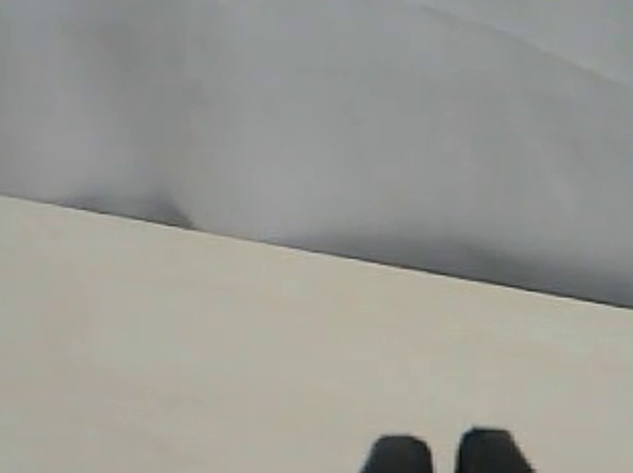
From where this photo was taken, how far away is the point at column 344, row 162? In mm, please. Roughly is fine. Just the number.

611

How much farther from the viewer is the point at column 92, row 292 than the point at column 152, row 461? In mm, please. Roughly is fine. Just the number.

97

Would you say the point at column 211, row 310 lies more than 290 mm from where the camera is?

yes

How far does the camera sit from the point at column 395, row 296? In mm, please. Roughly is fine. Just the number.

616

depth from camera for the point at column 346, row 143
In mm, please. Roughly is fine. Just the number.

602

does the point at column 446, row 437 sit further than 900 mm away from the lens

no

